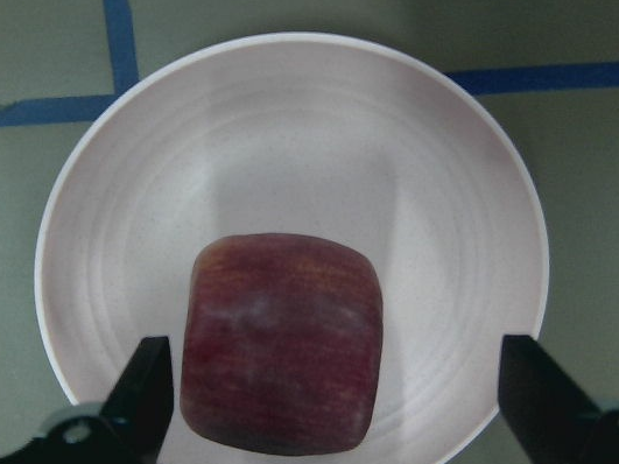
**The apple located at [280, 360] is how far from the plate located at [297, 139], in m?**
Just about 0.091 m.

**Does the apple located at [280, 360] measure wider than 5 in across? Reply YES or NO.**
NO

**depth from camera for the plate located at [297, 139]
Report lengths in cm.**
21.3 cm.

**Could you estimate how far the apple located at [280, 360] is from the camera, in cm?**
Depth: 15.8 cm.

